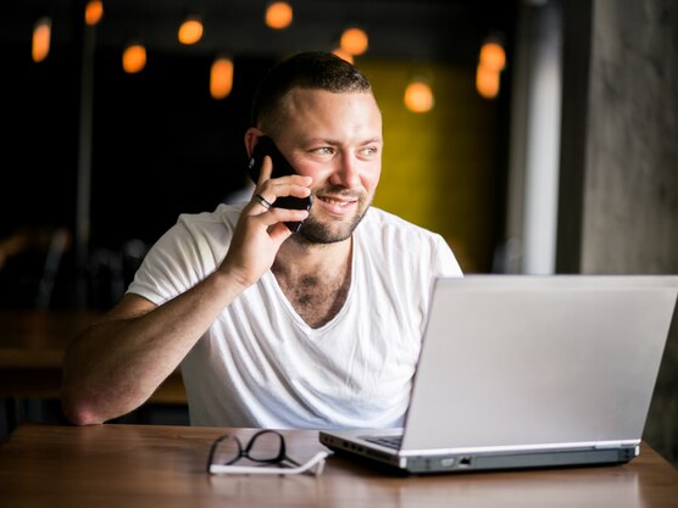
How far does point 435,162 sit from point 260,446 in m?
9.04

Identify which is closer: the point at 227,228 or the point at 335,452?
the point at 335,452

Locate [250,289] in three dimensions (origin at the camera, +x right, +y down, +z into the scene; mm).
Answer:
(-185, 74, 2139)

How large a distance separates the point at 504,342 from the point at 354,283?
755 mm

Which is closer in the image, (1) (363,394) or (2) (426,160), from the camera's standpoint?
(1) (363,394)

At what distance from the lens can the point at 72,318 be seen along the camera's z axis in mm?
4079

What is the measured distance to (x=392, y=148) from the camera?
1050 centimetres

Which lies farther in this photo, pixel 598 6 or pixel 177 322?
pixel 598 6

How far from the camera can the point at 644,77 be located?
3.91 m

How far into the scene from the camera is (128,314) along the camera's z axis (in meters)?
2.00

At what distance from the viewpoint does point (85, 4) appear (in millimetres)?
8142

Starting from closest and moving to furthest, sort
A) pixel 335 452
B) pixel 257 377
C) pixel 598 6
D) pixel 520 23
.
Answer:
pixel 335 452 < pixel 257 377 < pixel 598 6 < pixel 520 23

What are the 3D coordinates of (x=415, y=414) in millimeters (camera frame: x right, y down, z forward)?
(110, 232, 1474)

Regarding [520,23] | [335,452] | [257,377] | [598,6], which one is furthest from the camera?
[520,23]

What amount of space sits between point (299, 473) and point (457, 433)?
0.25 metres

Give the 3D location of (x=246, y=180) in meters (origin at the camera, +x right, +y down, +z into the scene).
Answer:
(-0.88, -0.70, 9.80)

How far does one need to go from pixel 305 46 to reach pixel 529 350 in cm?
947

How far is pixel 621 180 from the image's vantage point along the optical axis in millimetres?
3921

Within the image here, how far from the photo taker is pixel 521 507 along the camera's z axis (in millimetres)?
1429

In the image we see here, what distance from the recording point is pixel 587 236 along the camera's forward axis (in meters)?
3.92

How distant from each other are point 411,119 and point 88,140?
131 inches

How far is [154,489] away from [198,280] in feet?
2.42

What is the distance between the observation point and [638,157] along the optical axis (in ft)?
12.8
